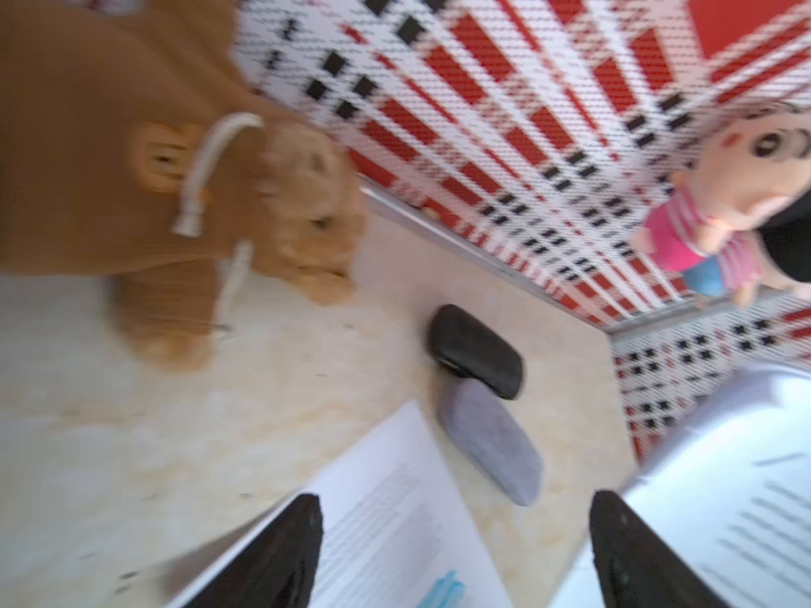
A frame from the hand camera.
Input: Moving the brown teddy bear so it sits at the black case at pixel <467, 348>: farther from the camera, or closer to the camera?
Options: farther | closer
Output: farther
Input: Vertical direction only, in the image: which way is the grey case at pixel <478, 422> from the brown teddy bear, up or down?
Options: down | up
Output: down
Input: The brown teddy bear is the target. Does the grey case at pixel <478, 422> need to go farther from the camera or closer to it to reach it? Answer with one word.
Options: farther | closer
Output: closer
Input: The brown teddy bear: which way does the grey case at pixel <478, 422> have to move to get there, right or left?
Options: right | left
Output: left
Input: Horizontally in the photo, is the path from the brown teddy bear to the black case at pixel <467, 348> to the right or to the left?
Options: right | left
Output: right
